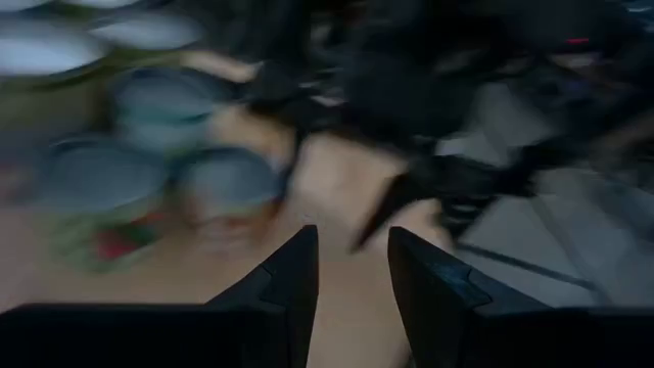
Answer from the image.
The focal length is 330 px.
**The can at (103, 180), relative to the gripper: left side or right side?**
Left.

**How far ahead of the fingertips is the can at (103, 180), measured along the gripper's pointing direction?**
Approximately 0.075 m.

